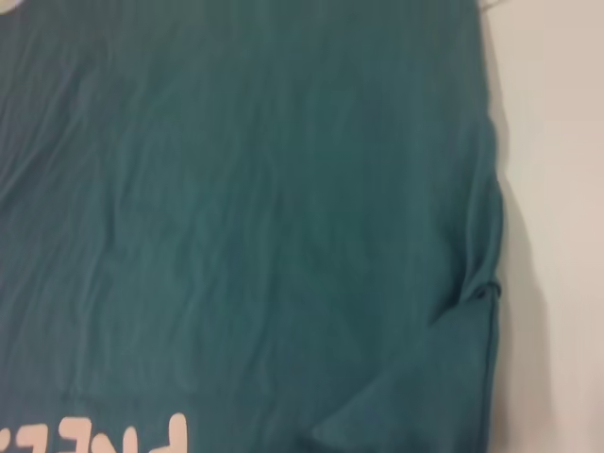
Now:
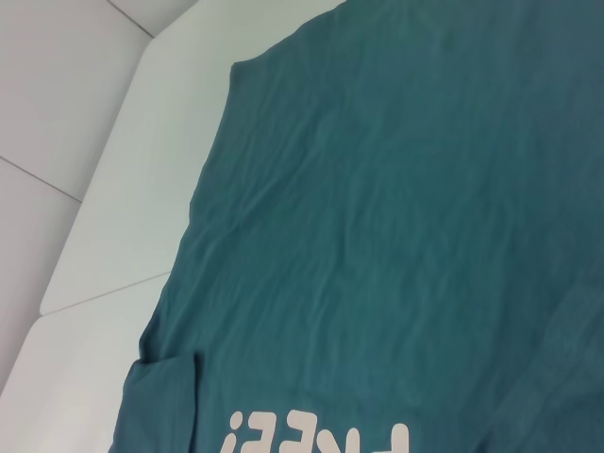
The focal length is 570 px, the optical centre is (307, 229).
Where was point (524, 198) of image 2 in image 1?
[288, 156]
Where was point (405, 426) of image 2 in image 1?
[182, 415]
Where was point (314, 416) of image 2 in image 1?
[88, 421]
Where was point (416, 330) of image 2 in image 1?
[191, 309]
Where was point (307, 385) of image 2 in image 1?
[79, 387]
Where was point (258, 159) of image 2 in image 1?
[14, 130]
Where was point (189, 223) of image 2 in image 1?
out of view
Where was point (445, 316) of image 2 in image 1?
[219, 290]
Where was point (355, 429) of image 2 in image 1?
[132, 428]
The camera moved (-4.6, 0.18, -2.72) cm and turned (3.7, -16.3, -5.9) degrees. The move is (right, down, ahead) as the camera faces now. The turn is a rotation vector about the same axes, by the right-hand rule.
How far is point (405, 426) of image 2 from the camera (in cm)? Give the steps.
Match in image 1: (182, 415)
Lens distortion: small
Without the rotation = (182, 415) rotated by (-3.7, 16.3, 5.9) degrees = (325, 446)
Shift in x = 325 - 405 = -80 px
Pixels from centre = 325 - 307 = 18 px
Depth = (focal length * move right - pixels from centre * move ahead) / shift = (570 * (-4.6) - 18 * (-2.72)) / (-80) = (-2622 - (-48.96)) / (-80) = -2573.04 / (-80) = 32.2 cm
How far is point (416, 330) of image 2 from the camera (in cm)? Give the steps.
Match in image 1: (191, 309)
Lens distortion: small
Without the rotation = (191, 309) rotated by (-3.7, 16.3, 5.9) degrees = (345, 341)
Shift in x = 345 - 416 = -71 px
Pixels from centre = 345 - 307 = 38 px
Depth = (focal length * move right - pixels from centre * move ahead) / shift = (570 * (-4.6) - 38 * (-2.72)) / (-71) = (-2622 - (-103.36)) / (-71) = -2518.64 / (-71) = 35.5 cm
